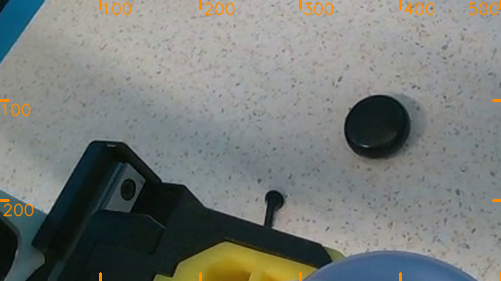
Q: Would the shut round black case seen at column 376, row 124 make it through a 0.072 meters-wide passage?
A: Yes
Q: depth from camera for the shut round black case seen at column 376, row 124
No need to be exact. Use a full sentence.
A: The camera depth at the shut round black case seen at column 376, row 124 is 0.38 meters.
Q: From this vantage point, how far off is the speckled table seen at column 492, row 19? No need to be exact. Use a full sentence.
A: The speckled table seen at column 492, row 19 sits 0.39 meters from the camera.
